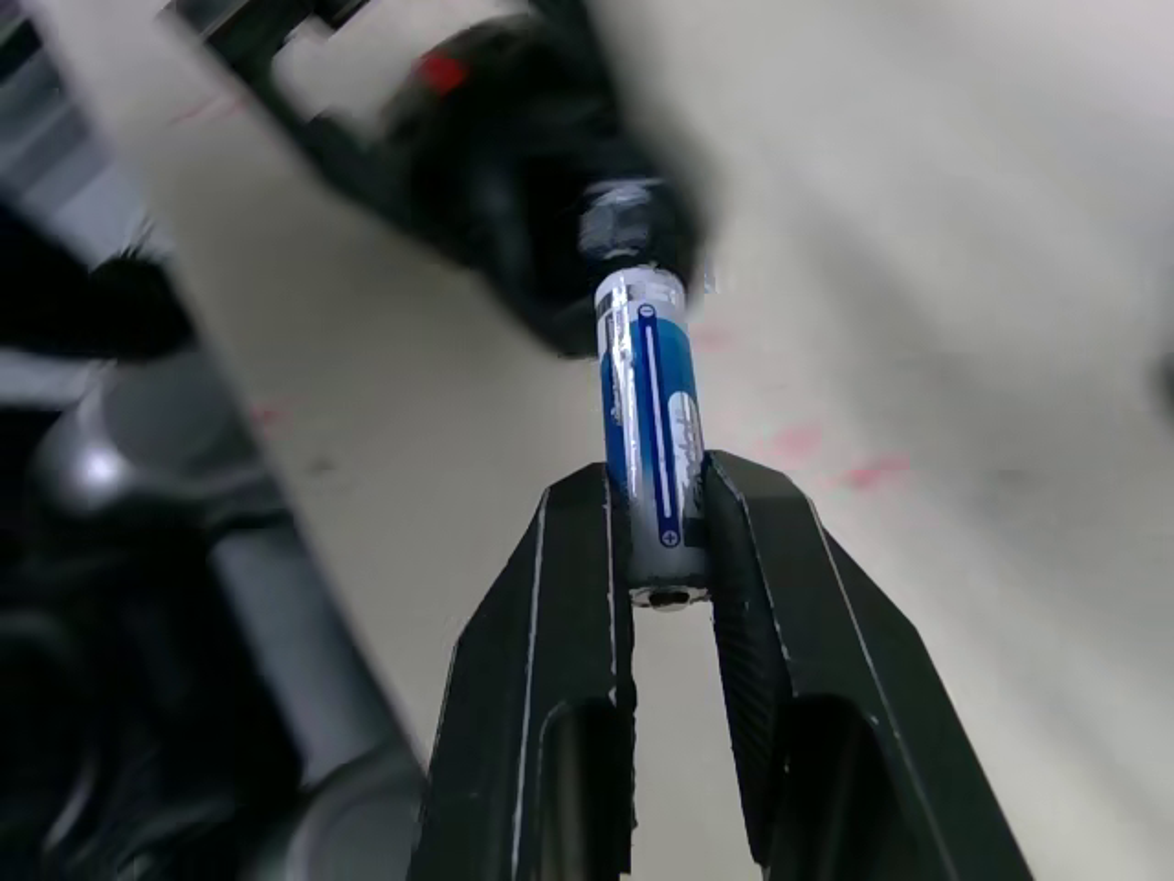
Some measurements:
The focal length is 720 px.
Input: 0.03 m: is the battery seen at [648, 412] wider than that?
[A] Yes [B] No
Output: B
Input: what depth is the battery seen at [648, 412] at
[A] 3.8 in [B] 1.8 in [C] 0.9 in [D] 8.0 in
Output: A
